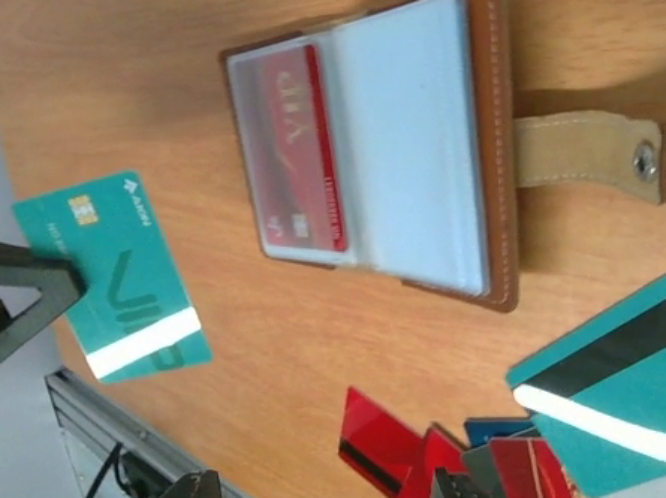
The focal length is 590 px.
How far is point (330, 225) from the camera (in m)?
0.254
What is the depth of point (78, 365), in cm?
63.6
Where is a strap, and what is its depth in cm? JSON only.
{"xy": [603, 148], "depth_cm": 17.3}
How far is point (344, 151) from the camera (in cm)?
23.3
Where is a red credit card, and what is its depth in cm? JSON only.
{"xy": [294, 165], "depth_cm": 25.7}
